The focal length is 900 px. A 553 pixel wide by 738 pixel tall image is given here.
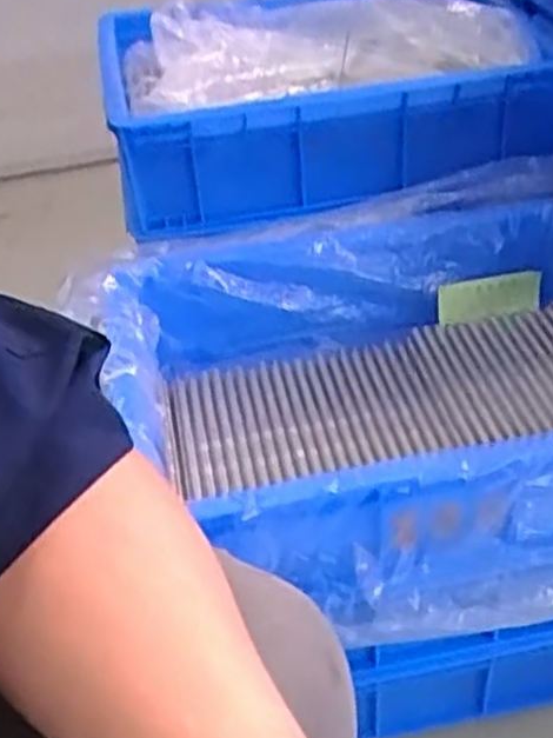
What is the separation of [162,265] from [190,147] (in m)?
0.105

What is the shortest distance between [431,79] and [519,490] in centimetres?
38.7

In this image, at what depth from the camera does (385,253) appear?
783 mm

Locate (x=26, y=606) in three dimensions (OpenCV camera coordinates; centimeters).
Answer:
(-7.8, 7.4, 28.1)

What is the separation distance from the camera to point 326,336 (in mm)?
804

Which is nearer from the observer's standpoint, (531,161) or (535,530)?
(535,530)

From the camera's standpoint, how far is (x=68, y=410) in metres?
0.308

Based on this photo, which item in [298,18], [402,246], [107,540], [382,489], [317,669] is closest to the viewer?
[107,540]

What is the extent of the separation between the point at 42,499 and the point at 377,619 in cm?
35.1

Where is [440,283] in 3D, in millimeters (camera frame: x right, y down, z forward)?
(146, -76, 806)

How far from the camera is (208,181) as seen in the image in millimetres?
796

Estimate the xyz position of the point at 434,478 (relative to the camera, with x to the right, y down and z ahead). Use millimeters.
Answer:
(99, 68, 560)

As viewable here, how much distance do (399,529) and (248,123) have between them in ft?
1.234

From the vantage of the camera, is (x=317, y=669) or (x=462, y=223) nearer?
(x=317, y=669)

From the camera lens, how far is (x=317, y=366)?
0.762m

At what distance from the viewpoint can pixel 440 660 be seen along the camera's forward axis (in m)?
0.691

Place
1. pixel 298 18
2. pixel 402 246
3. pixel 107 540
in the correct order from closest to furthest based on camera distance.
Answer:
pixel 107 540 → pixel 402 246 → pixel 298 18

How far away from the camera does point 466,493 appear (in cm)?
57.0

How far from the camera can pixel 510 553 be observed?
23.31 inches

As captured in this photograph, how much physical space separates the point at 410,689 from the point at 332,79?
0.530 metres

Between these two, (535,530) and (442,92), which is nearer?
(535,530)

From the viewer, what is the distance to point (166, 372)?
2.546ft

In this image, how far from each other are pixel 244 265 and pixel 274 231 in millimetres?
51
